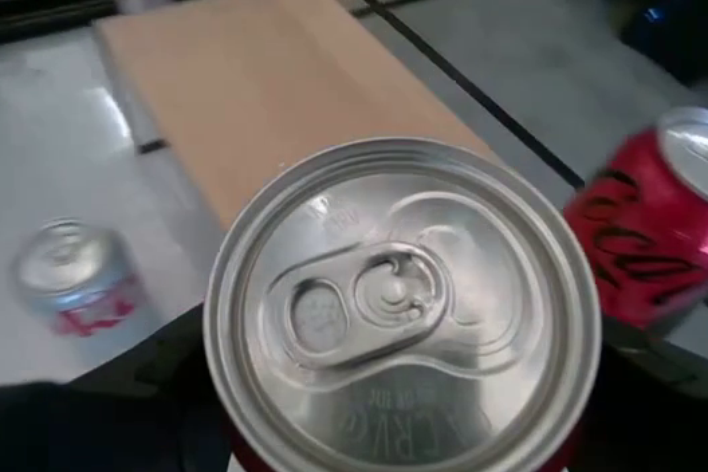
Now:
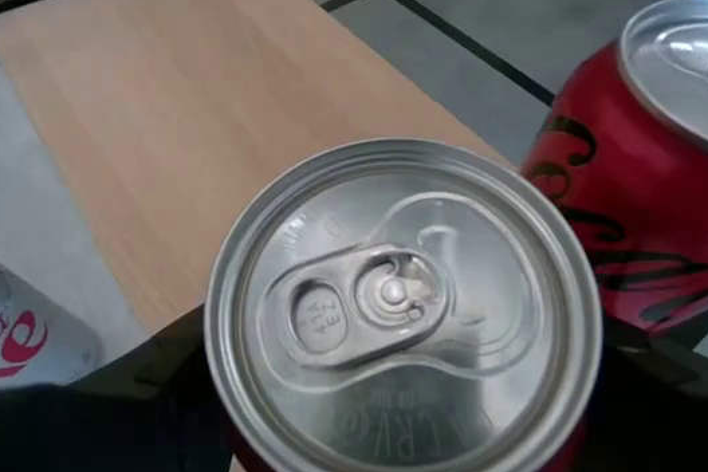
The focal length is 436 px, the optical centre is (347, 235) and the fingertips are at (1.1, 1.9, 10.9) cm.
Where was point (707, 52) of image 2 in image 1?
out of view
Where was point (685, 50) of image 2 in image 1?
[696, 142]
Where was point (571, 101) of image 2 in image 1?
[622, 160]
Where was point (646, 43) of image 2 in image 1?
[674, 132]
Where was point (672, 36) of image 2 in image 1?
[688, 130]
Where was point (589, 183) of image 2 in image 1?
[629, 210]
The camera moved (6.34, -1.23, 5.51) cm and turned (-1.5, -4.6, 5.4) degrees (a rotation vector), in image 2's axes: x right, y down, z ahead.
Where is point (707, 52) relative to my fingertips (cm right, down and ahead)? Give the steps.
Match in image 1: out of view, so can't triangulate
Depth ≈ 9.2 cm
Right of the camera = (x − centre x) × depth ÷ focal length = (707 − 347) × 9.2 ÷ 436 = 7.6 cm
Down from the camera = (y − centre y) × depth ÷ focal length = (52 − 235) × 9.2 ÷ 436 = -3.9 cm
Offset = (right, down, depth) − fingertips = (7.6, -3.9, 9.2) − (1.1, 1.9, 10.9) = (6.5, -5.8, -1.7) cm
If I closed now, would that point be between the fingertips? no
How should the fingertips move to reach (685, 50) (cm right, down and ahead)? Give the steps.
Match in image 1: (696, 142)
Lens distortion: small
Without the rotation = (696, 142) rotated by (1.5, 4.6, -5.4) degrees = (748, 86)
Shift in x = 748 − 685 = 63 px
Pixels from centre = 748 − 347 = 401 px
Depth = (focal length × move right − pixels from centre × move ahead) ÷ shift = (436 × 6.34 − 401 × 5.51) ÷ 63 = (2764.24 − 2209.51) ÷ 63 = 554.73 ÷ 63 = 8.8 cm
Right of the camera ≈ 7.0 cm
Down from the camera ≈ -3.8 cm
Offset = (right, down, depth) − fingertips = (7.0, -3.8, 8.8) − (1.1, 1.9, 10.9) = (5.9, -5.7, -2.1) cm
If I closed now, would that point be between the fingertips? no
